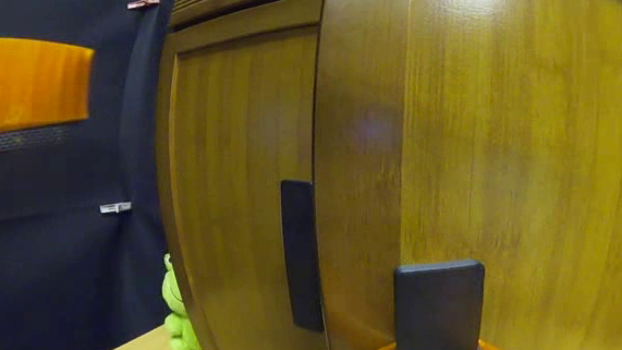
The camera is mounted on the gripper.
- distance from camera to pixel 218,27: 0.33m
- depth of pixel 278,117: 0.30m
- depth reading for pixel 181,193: 0.38m
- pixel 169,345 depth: 0.64m
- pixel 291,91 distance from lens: 0.29m
